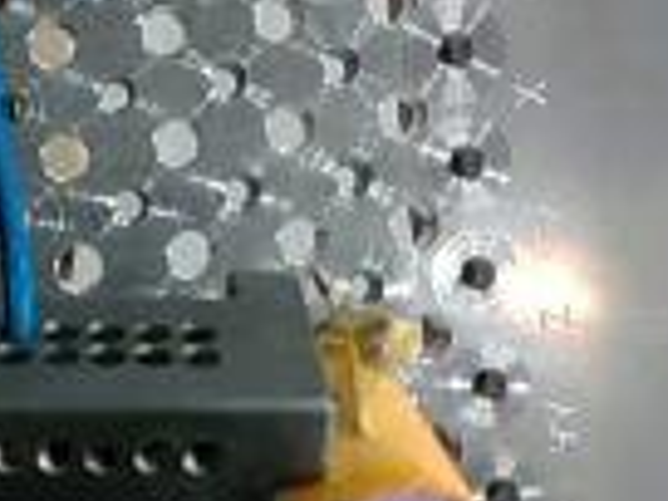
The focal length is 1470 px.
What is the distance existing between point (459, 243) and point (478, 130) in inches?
0.83

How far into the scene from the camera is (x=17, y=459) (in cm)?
11.6

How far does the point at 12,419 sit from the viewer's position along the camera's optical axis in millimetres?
114

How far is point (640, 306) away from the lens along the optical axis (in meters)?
0.292

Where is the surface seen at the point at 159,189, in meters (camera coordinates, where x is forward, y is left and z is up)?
(0.274, 0.032, 0.012)

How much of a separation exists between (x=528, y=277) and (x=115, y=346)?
6.83 inches

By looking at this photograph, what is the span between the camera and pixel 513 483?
0.288 m

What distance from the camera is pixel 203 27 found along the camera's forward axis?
274mm

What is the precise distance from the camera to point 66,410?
0.114 m

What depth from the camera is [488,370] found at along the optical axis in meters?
0.288

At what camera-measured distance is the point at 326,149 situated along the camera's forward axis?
0.280m

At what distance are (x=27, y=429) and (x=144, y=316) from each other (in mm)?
17

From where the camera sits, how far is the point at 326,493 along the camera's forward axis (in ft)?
0.396

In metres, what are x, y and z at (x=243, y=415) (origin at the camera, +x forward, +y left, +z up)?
(0.118, 0.007, -0.013)

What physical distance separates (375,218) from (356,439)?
15.7 centimetres

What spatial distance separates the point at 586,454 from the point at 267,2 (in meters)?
0.104

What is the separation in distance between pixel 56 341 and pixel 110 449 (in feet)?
0.037

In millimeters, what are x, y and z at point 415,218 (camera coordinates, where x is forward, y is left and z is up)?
(283, -15, 6)
